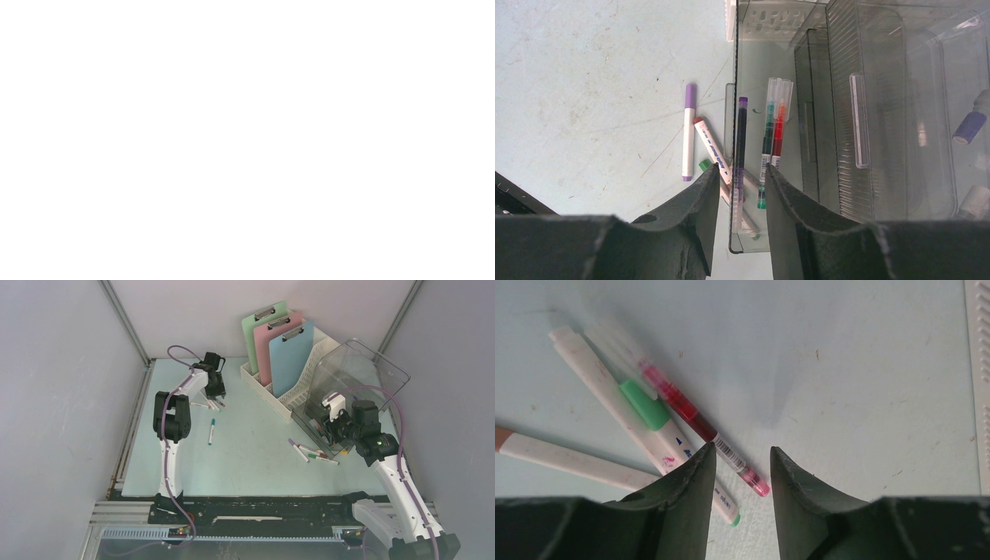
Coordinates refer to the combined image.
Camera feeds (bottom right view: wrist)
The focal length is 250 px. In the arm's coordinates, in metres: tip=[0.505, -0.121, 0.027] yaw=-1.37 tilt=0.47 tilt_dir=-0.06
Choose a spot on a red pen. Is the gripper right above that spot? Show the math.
Red pen: pixel (682, 405)
Spot straight below the gripper: (738, 441)
Gap right in the picture ≈ -0.032 m
Gap up in the picture ≈ 0.029 m
Picture right, in the arm's axes = (cos(yaw), sin(yaw)) = (cos(-1.37), sin(-1.37)) = (0.199, -0.980)
Picture up, in the arm's axes = (-sin(yaw), cos(yaw)) = (0.980, 0.199)
Move = gap right · picture right + gap up · picture up = -0.032 · (0.199, -0.980) + 0.029 · (0.980, 0.199) = (0.022, 0.037) m
Target = tip + move = (0.505, -0.121) + (0.022, 0.037) = (0.527, -0.084) m
Length of the move = √(0.022² + 0.037²) = 0.043 m
Lined up (within 0.02 m)? 0.043 ≥ 0.02, so no
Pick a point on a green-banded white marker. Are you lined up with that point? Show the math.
Green-banded white marker: pixel (641, 410)
Spot straight below the gripper: (738, 441)
Gap right in the picture ≈ -0.052 m
Gap up in the picture ≈ 0.028 m
Picture right, in the arm's axes = (cos(yaw), sin(yaw)) = (cos(-1.37), sin(-1.37)) = (0.199, -0.980)
Picture up, in the arm's axes = (-sin(yaw), cos(yaw)) = (0.980, 0.199)
Move = gap right · picture right + gap up · picture up = -0.052 · (0.199, -0.980) + 0.028 · (0.980, 0.199) = (0.017, 0.057) m
Target = tip + move = (0.505, -0.121) + (0.017, 0.057) = (0.522, -0.064) m
Length of the move = √(0.017² + 0.057²) = 0.059 m
Lined up (within 0.02 m)? 0.059 ≥ 0.02, so no
